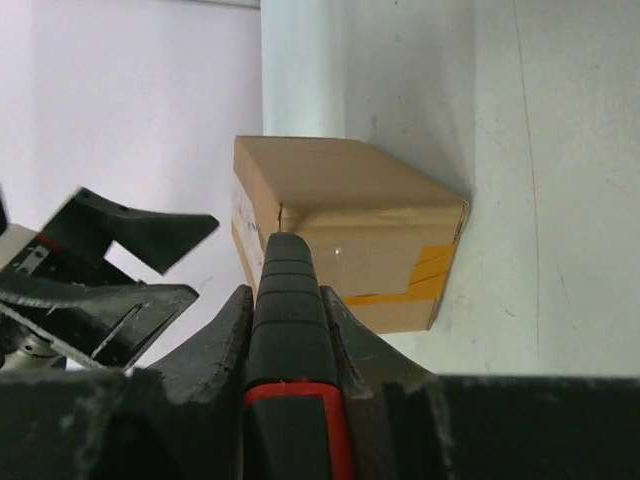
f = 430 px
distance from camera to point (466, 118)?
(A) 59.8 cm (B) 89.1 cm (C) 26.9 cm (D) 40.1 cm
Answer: C
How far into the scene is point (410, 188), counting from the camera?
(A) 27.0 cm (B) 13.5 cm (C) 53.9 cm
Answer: A
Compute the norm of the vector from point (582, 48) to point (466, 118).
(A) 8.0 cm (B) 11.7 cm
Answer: A
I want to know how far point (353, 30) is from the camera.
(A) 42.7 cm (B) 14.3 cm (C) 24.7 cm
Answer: A
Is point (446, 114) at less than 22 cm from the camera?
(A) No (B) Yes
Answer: A
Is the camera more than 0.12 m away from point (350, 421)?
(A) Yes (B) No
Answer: B
